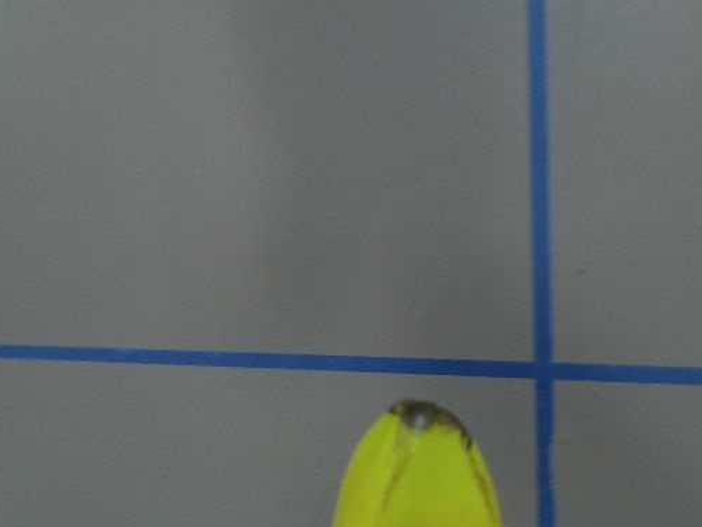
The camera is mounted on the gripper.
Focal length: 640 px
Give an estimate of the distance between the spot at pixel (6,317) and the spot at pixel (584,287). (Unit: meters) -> 0.386 m
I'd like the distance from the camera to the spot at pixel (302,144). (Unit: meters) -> Its depth is about 0.395 m.
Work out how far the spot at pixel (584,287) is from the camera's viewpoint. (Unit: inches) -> Estimated at 14.3 in.
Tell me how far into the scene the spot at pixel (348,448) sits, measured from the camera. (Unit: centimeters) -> About 39.9 cm.
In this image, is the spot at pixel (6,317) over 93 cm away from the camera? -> no
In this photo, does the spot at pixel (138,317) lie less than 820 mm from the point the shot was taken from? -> yes
